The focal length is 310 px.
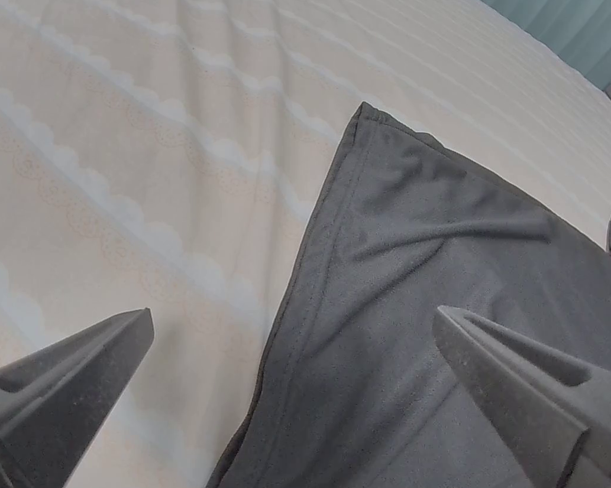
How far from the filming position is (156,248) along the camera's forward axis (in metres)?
0.157

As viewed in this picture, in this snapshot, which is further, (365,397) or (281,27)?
(281,27)

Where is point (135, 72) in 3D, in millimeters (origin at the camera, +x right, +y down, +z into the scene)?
(-135, -129, 194)

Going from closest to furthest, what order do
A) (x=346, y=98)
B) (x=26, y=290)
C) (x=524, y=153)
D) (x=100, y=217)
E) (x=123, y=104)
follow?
1. (x=26, y=290)
2. (x=100, y=217)
3. (x=123, y=104)
4. (x=346, y=98)
5. (x=524, y=153)

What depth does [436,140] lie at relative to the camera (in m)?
0.254

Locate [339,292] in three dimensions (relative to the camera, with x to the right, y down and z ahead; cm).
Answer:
(1.9, 2.7, 17.4)

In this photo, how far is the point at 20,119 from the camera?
5.80 inches

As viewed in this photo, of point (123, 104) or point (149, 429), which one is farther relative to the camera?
point (123, 104)

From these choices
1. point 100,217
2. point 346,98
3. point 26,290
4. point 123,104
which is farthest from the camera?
point 346,98

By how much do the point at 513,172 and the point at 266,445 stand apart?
13.68 inches

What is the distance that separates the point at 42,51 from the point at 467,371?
338 millimetres

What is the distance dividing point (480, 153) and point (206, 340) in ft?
1.025

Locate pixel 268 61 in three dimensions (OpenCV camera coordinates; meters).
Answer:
(-0.033, -0.164, 0.243)

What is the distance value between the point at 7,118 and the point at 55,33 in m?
0.111

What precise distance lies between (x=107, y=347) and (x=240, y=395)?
8.3 cm

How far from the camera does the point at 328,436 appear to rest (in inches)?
5.62

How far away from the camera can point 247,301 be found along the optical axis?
16.1cm

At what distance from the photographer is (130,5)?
0.726ft

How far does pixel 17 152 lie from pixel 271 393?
20.4cm

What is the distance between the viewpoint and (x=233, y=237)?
0.571 feet

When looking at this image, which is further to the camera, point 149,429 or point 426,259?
point 426,259

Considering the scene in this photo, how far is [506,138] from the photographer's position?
336 mm

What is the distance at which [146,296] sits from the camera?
14.7 cm
